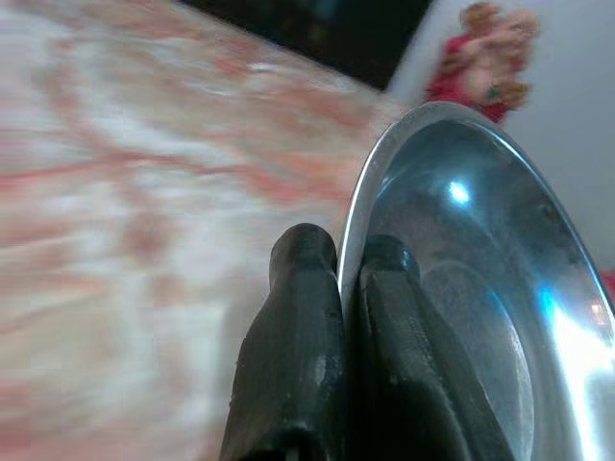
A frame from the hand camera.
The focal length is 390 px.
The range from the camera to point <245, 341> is 6.8 cm.
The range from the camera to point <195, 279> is 22.5 cm.
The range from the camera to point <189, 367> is 18.2 cm.
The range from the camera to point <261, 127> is 43.5 cm.
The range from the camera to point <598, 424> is 17.1 cm.
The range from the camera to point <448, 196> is 17.5 cm.
